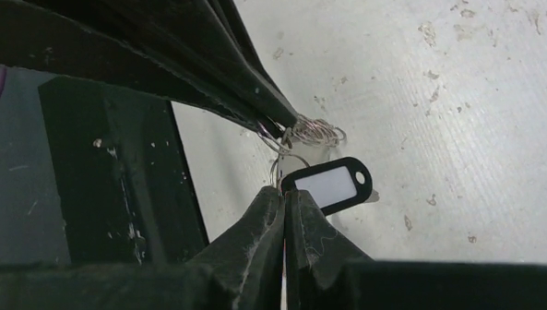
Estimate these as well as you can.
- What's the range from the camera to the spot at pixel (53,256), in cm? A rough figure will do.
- Approximately 39 cm.
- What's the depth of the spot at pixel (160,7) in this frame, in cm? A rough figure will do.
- Estimated at 12 cm.
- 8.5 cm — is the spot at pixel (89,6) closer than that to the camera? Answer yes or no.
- no
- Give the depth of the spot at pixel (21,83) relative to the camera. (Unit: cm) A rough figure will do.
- About 43 cm from the camera.
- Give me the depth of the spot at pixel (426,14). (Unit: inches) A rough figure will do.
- Approximately 12 in.
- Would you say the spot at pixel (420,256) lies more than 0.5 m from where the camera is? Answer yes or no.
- no
